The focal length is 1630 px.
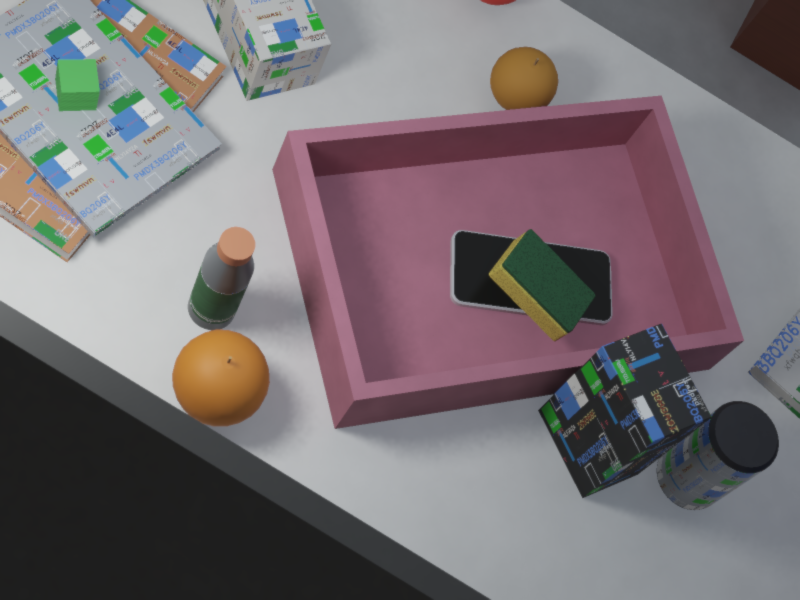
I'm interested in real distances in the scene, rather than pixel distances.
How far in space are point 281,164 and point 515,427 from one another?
323 mm

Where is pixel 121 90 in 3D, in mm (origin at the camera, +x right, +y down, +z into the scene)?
(-254, -191, 1489)

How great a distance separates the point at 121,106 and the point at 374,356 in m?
0.32

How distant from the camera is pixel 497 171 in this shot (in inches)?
62.67

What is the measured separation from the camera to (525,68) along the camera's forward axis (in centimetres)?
157.8

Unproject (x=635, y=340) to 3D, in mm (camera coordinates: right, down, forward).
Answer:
(198, 34, 1371)

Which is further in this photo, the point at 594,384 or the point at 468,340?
the point at 468,340

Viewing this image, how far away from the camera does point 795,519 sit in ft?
5.01

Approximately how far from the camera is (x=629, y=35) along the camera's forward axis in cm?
283.9

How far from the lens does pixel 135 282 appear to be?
1450 millimetres

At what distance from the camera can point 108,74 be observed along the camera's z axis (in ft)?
4.90

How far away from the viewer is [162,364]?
1.43m

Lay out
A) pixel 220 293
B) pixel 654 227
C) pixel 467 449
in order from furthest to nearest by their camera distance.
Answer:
pixel 654 227 > pixel 467 449 > pixel 220 293

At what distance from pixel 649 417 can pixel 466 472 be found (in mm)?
195

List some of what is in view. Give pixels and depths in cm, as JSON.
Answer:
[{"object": "sponge", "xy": [542, 285], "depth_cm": 149.3}, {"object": "cube", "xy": [77, 85], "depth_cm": 144.2}]

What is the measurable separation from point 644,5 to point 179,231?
1.60 metres

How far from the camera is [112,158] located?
1460 mm

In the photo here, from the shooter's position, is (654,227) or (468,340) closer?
(468,340)
